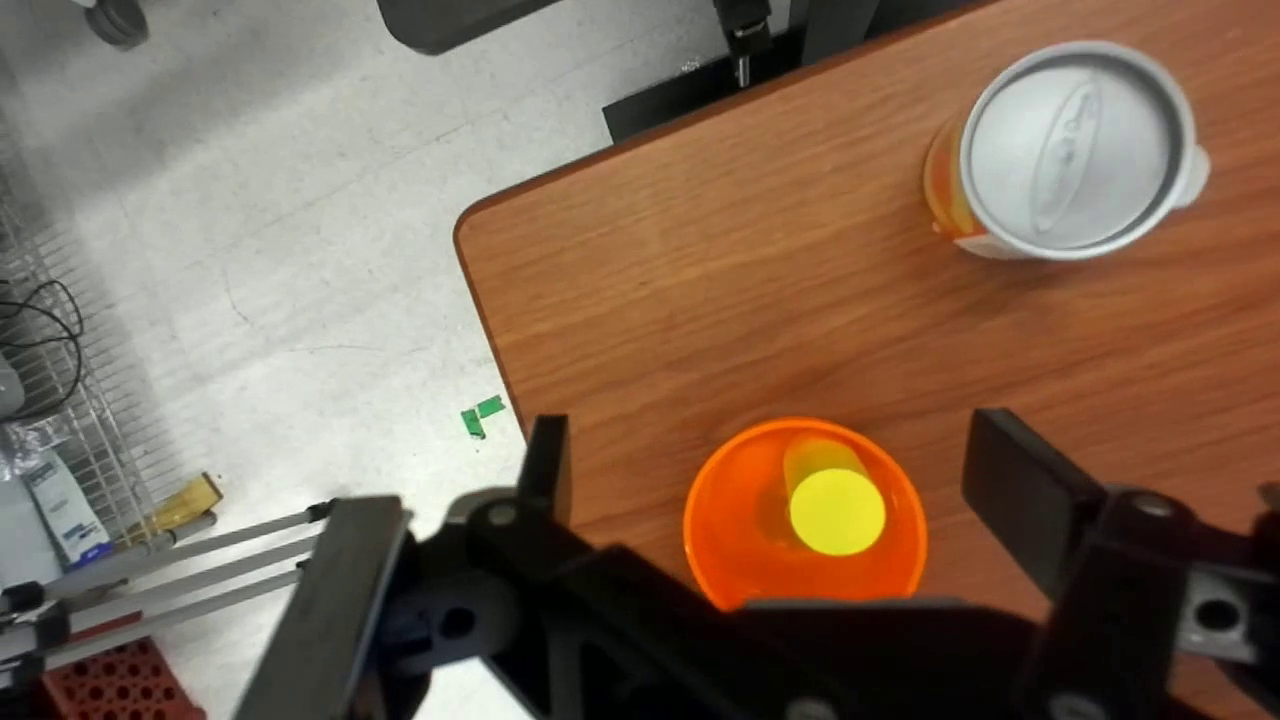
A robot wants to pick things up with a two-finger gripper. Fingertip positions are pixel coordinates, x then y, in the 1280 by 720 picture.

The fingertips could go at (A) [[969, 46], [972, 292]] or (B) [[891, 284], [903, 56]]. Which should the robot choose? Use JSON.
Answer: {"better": "A", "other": "slips"}

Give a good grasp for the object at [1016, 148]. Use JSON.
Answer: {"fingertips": [[986, 51], [1078, 286]]}

